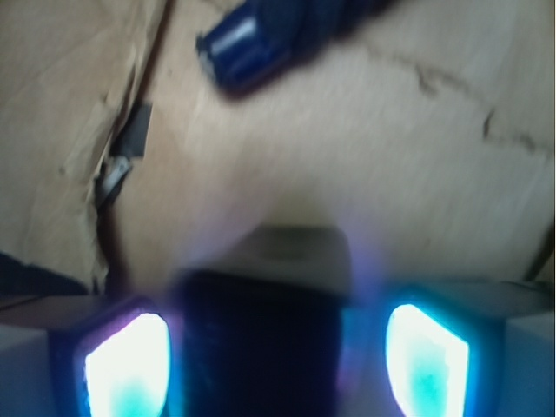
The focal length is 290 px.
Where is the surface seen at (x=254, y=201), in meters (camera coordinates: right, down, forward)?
(-0.002, -0.003, 0.070)

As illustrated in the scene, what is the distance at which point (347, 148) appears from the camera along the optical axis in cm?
6.6

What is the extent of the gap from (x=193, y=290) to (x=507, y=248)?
7.9 cm

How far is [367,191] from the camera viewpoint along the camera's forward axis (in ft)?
0.22

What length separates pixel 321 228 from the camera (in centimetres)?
7.0

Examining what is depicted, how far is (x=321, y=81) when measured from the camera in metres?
0.07

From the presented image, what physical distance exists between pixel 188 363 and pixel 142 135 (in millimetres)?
61

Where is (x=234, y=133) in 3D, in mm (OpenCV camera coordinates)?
(-7, -19, 68)

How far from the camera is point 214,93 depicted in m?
0.07

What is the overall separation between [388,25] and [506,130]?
0.04m

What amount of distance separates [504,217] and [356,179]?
37mm

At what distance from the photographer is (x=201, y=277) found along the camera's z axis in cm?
7.4

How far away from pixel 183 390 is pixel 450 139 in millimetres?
94

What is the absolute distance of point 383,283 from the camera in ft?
0.23

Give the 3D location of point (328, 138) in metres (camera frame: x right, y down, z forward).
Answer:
(0.015, -0.017, 0.067)

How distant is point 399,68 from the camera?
6.3 centimetres

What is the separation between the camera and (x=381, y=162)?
66 mm

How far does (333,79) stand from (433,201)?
3.7cm
